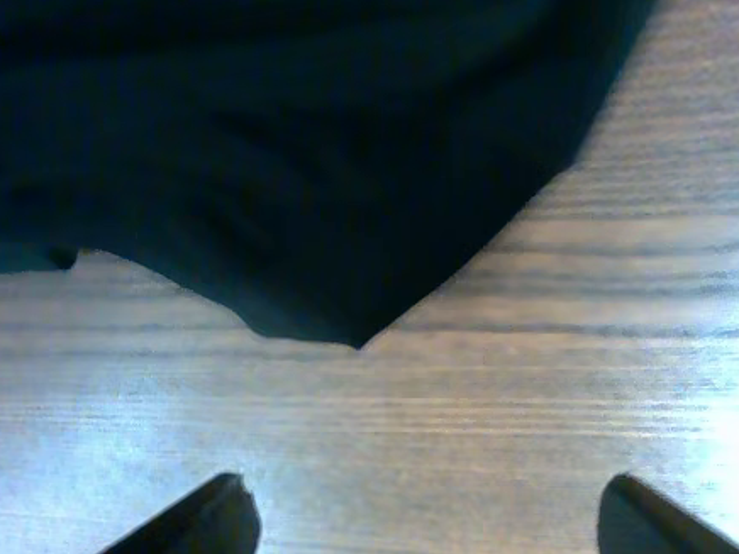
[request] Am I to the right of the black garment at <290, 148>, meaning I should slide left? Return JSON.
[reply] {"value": true}
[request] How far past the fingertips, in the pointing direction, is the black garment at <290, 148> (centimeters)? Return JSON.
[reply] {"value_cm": 6.9}
